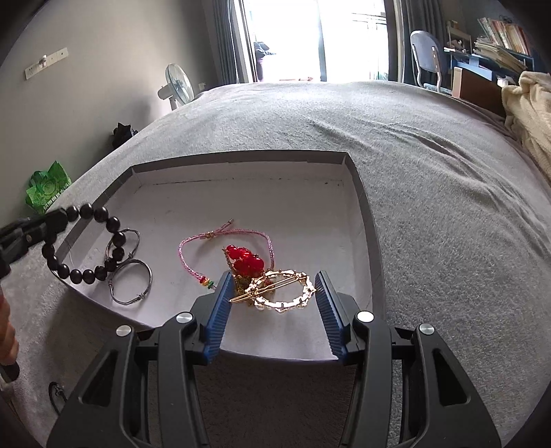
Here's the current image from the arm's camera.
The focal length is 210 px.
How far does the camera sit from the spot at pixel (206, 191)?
23.6 cm
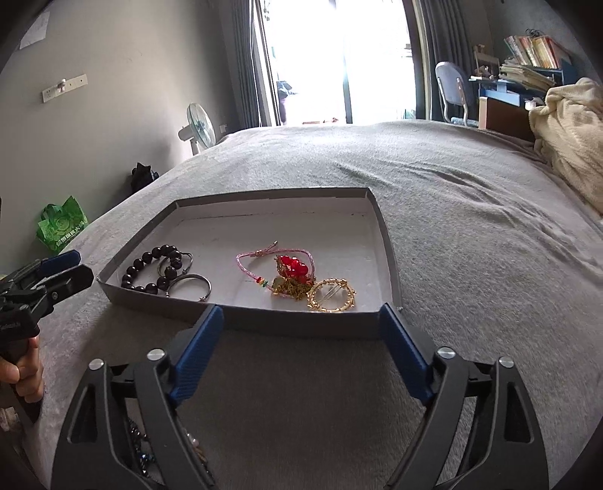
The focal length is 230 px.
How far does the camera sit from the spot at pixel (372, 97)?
207.4 cm
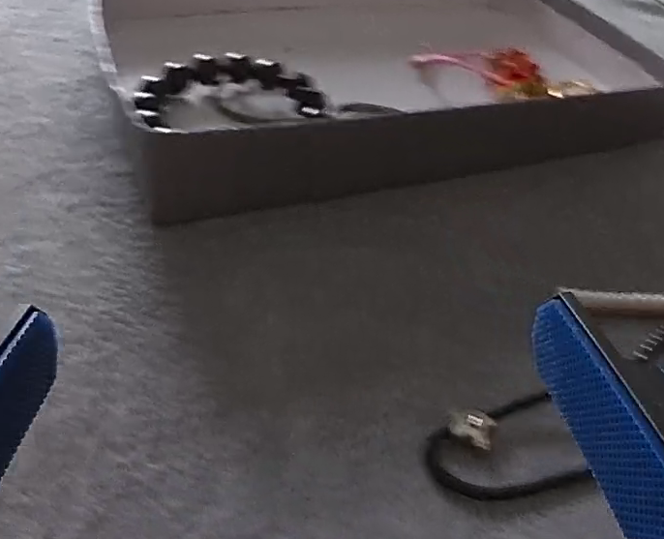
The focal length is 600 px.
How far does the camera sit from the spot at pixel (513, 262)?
20.9 cm
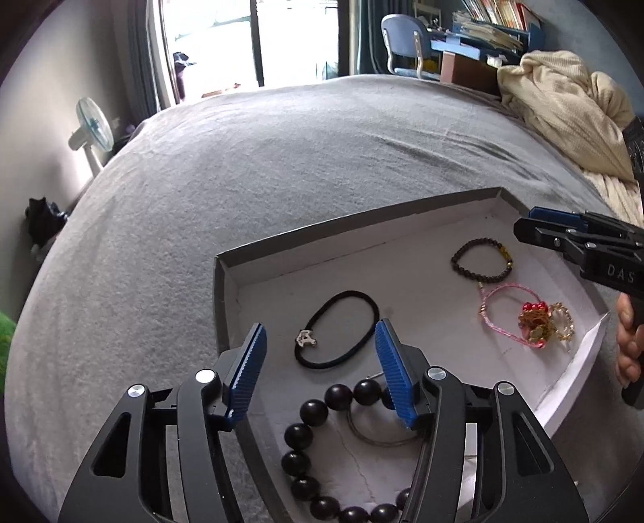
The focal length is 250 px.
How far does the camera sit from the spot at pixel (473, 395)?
6.6 cm
